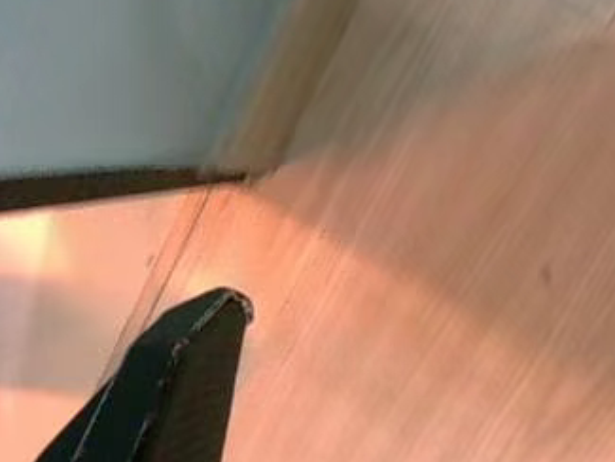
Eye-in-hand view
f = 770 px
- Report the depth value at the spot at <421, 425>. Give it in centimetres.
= 60.5
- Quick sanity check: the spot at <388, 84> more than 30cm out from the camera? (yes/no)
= Yes.
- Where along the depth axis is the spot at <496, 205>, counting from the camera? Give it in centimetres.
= 54.9
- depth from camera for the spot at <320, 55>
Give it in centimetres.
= 58.3
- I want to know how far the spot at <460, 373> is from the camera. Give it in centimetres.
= 58.3
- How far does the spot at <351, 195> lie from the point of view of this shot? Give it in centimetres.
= 60.4
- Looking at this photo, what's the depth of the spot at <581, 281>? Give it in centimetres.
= 52.9
